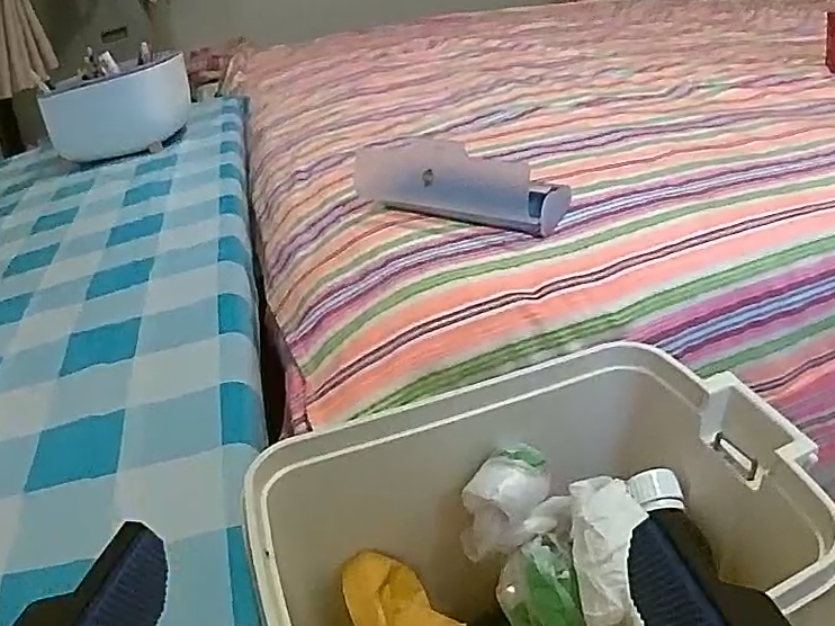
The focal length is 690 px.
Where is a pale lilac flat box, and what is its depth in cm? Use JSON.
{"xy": [455, 188], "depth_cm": 47.1}
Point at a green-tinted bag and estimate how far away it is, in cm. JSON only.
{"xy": [542, 588], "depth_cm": 28.3}
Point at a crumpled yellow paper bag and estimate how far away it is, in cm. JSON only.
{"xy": [397, 615], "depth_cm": 31.8}
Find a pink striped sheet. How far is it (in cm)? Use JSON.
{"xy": [790, 227], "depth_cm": 45.6}
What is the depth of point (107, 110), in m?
0.81
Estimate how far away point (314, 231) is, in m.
0.57
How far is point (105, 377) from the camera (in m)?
0.40
